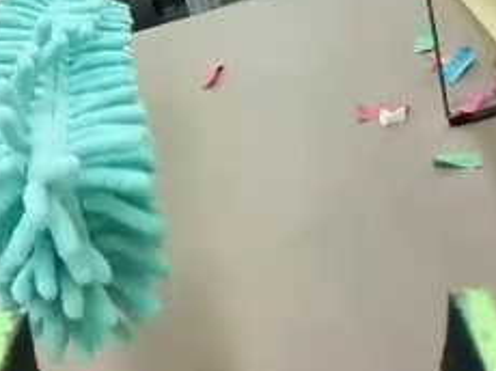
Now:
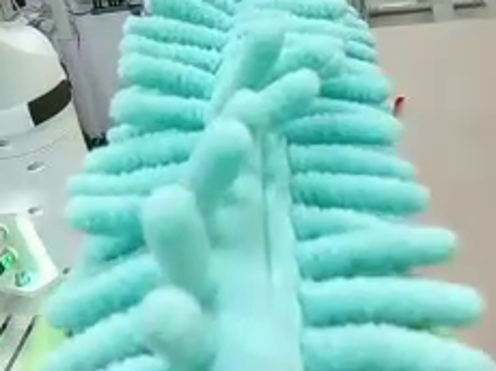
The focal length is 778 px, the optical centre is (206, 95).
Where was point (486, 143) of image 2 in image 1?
[290, 88]
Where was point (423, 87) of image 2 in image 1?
[239, 54]
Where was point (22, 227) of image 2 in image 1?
out of view
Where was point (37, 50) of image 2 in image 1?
out of view
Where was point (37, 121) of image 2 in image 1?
out of view
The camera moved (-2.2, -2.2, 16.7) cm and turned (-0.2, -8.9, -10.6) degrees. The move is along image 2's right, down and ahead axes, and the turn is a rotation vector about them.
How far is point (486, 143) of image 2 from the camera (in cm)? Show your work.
In image 1: (290, 88)
Lens distortion: too large to triangulate
Estimated depth ≈ 61.2 cm
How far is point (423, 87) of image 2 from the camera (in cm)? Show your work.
In image 1: (239, 54)
Lens distortion: too large to triangulate
Estimated depth ≈ 72.1 cm
